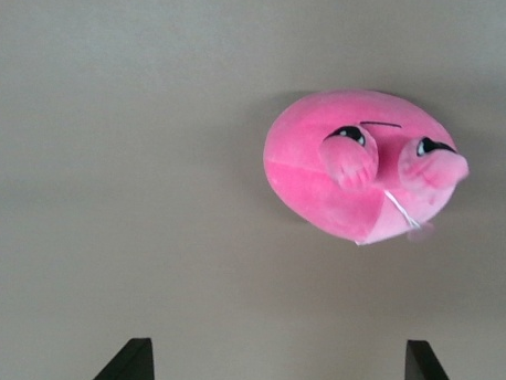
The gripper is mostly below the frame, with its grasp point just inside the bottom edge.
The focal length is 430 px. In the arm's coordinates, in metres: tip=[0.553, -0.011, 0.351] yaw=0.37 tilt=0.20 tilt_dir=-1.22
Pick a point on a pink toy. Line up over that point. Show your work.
Pink toy: at (358, 160)
Going straight down, the gripper lands at: (295, 196)
Gap right in the image ≈ 0.048 m
Gap up in the image ≈ 0.049 m
Image right, in the arm's axes = (cos(yaw), sin(yaw)) = (cos(0.37), sin(0.37)) = (0.932, 0.362)
Image up, in the arm's axes = (-sin(yaw), cos(yaw)) = (-0.362, 0.932)
Move = gap right × image right + gap up × image up = 0.048 × (0.932, 0.362) + 0.049 × (-0.362, 0.932) = (0.027, 0.063) m
New position = tip + move = (0.553, -0.011) + (0.027, 0.063) = (0.580, 0.052) m
Length of the move = √(0.027² + 0.063²) = 0.069 m
Already lined up (within 0.02 m)? 0.069 ≥ 0.02, so no
